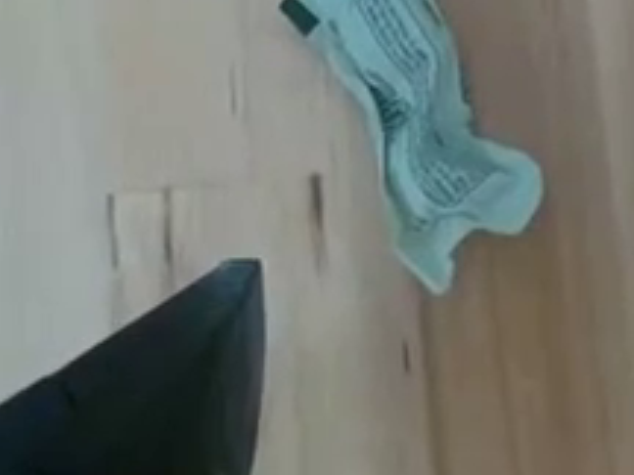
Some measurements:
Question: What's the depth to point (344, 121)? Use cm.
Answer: ~16.5 cm

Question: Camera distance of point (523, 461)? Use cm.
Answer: ~15.6 cm

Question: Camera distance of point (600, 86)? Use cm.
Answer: ~15.8 cm

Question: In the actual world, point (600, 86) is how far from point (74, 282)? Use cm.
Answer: ~9.7 cm

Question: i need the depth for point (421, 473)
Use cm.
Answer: ~15.9 cm

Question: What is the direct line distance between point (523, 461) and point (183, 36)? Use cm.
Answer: ~9.4 cm

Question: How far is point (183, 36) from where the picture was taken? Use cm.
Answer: ~17.1 cm

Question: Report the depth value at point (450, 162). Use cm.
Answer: ~15.2 cm

